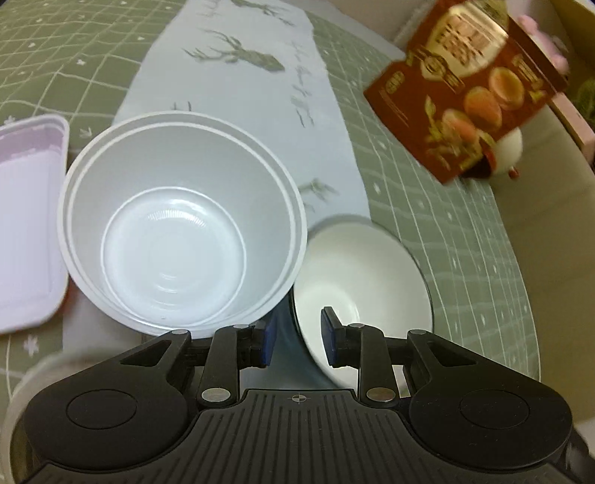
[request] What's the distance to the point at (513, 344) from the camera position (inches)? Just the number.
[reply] 16.3
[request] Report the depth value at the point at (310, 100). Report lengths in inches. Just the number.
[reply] 15.0
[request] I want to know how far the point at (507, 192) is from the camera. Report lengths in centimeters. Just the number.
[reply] 61.9
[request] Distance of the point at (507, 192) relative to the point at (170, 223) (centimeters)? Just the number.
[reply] 81.6
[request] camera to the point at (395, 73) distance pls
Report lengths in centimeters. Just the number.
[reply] 44.3
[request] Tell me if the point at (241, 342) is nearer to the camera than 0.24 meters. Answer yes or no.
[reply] Yes
